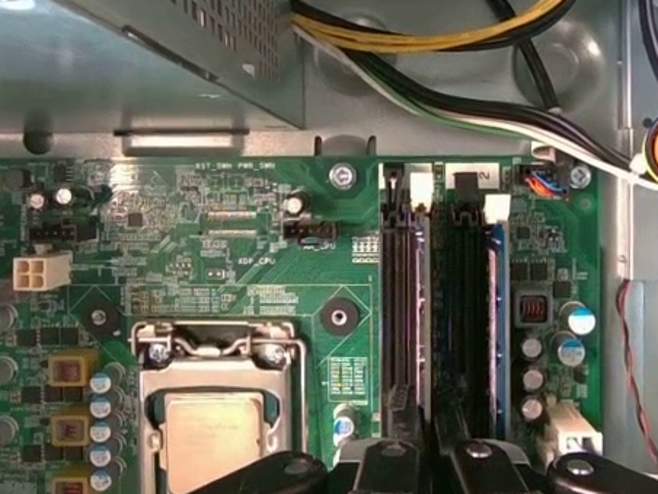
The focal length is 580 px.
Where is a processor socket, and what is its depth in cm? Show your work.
Position in the image: (222, 383)
Opposite edges: (138, 417), (307, 407)
Size in pixels = √((307 - 138)² + (417 - 407)²) = 169 px
Physical size ≈ 5.1 cm
Depth = focal length × physical size / size in pixels = 580 × 5.1 / 169 = 17.5 cm
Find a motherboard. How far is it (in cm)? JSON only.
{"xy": [147, 325], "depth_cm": 17.5}
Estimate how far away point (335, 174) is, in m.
0.178
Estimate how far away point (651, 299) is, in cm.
19.0
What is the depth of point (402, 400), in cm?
13.8
